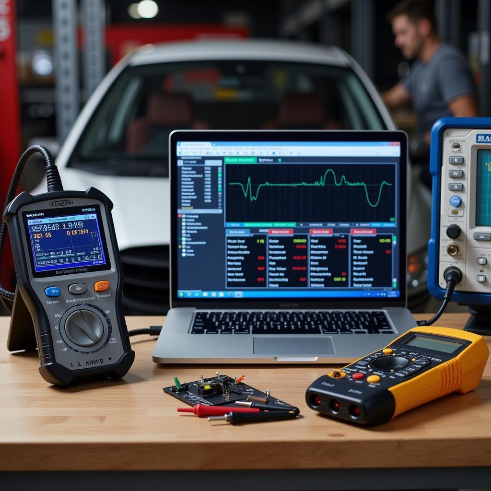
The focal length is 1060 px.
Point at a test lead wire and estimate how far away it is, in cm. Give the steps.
Position in the image: (253, 416)
Edge pixels: (207, 419), (298, 413)
Apparent span = √((298 − 207)² + (419 − 413)²) = 91 px
Physical span ≈ 10.5 cm
Distance from the camera = focal length × physical span ÷ apparent span = 1060 × 10.5 ÷ 91 = 122.3 cm
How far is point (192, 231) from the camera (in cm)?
155.2
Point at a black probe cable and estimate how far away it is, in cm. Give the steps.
Position in the image: (451, 284)
Edge pixels: (429, 325), (458, 268)
Apparent span = √((458 − 429)² + (325 − 268)²) = 64 px
Physical span ≈ 9.1 cm
Distance from the camera = focal length × physical span ÷ apparent span = 1060 × 9.1 ÷ 64 = 150.7 cm
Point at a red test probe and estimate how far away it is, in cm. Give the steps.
Position in the image: (215, 410)
Edge pixels: (177, 410), (259, 410)
Apparent span = 259 − 177 = 82 px
Physical span ≈ 9.6 cm
Distance from the camera = focal length × physical span ÷ apparent span = 1060 × 9.6 ÷ 82 = 124.1 cm
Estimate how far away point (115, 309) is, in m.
1.401
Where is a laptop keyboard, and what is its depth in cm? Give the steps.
Position in the image: (289, 322)
Edge pixels: (192, 325), (388, 322)
Apparent span = √((388 − 192)² + (325 − 322)²) = 196 px
Physical span ≈ 27.8 cm
Distance from the camera = focal length × physical span ÷ apparent span = 1060 × 27.8 ÷ 196 = 150.3 cm
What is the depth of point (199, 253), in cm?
155.3
